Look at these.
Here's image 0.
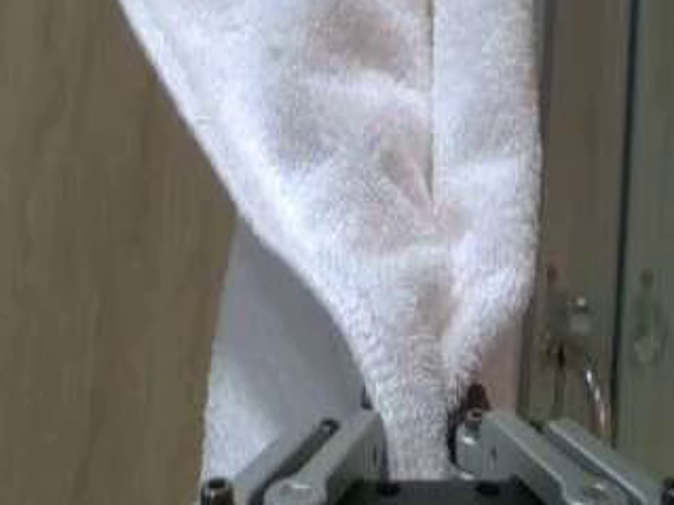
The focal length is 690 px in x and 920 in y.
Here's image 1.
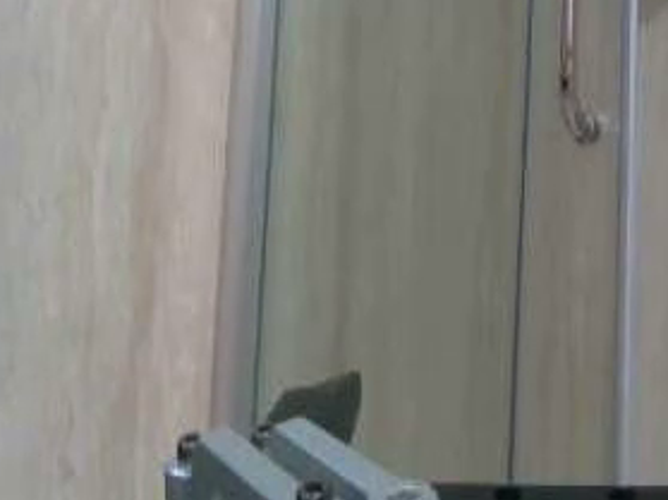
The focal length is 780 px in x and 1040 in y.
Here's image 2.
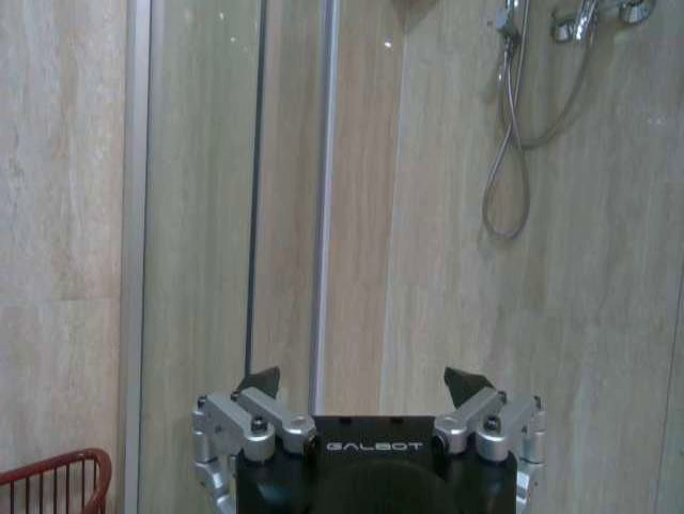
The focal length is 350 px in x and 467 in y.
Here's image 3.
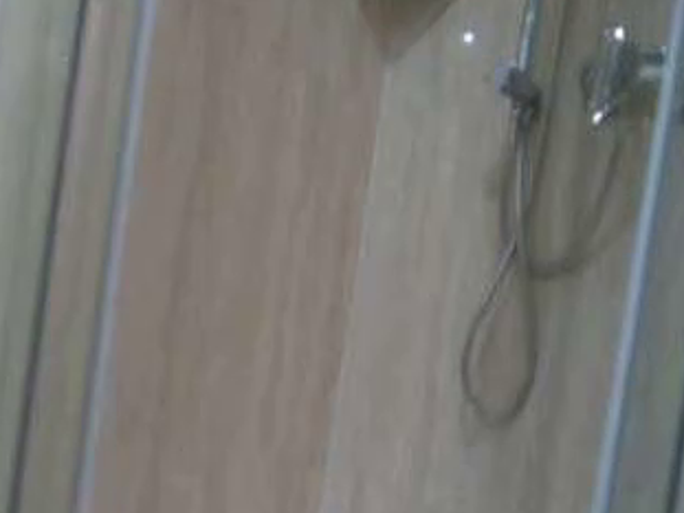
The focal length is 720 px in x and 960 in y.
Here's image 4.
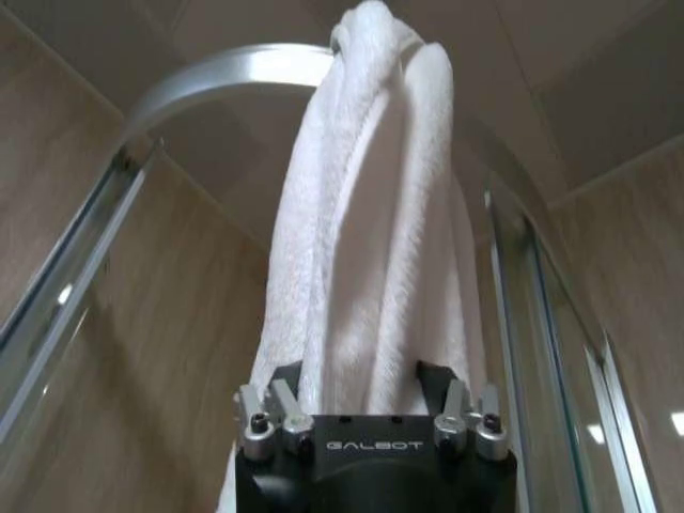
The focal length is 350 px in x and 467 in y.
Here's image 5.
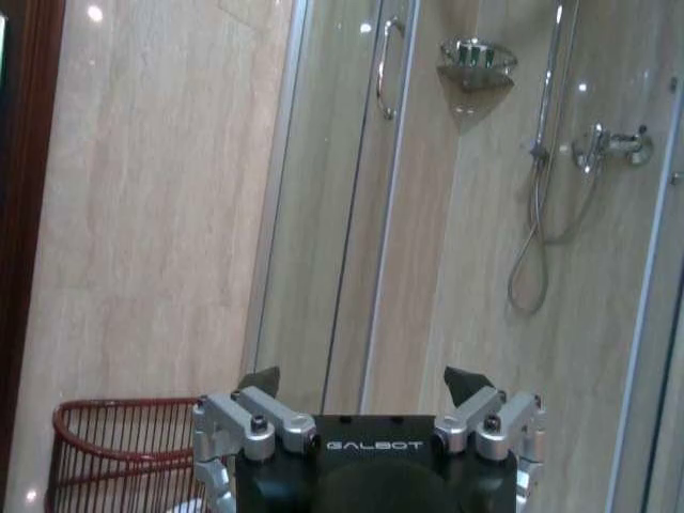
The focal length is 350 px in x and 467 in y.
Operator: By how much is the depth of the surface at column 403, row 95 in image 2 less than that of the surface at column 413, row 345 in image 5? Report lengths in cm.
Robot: 25
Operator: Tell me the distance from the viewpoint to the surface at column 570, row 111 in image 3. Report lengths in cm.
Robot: 128
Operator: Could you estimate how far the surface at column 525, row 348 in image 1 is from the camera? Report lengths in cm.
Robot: 60
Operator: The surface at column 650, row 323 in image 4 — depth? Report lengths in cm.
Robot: 75
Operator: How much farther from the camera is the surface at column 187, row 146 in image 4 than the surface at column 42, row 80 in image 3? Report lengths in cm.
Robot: 29
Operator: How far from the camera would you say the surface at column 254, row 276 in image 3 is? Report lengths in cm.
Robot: 137
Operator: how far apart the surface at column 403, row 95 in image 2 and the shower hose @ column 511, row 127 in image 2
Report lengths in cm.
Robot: 39
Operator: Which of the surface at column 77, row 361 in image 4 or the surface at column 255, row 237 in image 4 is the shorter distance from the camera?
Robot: surface at column 77, row 361 in image 4
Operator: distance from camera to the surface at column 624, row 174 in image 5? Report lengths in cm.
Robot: 105
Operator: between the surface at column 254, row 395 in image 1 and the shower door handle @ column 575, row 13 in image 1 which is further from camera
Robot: surface at column 254, row 395 in image 1
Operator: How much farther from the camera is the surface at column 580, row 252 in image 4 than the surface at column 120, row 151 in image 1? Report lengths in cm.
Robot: 13
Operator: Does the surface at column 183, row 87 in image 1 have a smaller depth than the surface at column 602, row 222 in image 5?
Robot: yes
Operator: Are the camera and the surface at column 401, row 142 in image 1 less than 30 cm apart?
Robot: no
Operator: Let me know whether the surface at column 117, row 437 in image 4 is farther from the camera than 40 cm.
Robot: yes
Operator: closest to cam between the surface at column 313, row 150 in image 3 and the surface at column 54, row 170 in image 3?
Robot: surface at column 54, row 170 in image 3
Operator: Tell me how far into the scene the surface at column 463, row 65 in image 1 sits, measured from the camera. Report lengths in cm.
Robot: 67
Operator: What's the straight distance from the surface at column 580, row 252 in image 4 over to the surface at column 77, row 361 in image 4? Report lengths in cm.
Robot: 124
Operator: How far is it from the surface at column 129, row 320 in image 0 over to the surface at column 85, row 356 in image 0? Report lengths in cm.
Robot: 8
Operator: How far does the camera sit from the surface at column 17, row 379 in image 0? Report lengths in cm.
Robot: 103
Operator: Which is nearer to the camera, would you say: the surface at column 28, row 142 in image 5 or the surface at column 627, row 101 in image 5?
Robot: surface at column 28, row 142 in image 5
